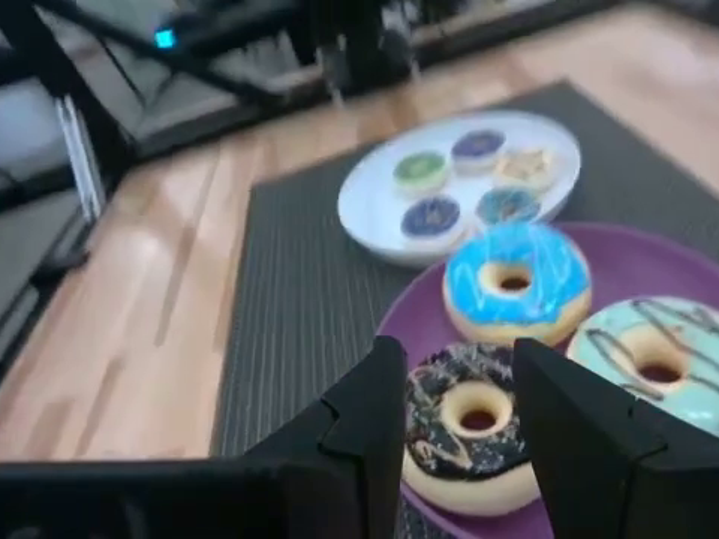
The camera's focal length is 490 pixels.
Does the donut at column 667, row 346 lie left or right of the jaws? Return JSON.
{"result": "right"}
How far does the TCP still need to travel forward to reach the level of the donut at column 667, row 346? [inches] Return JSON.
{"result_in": 3.8}
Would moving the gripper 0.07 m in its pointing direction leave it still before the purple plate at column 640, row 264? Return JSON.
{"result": true}
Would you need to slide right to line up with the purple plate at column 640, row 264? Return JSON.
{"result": true}
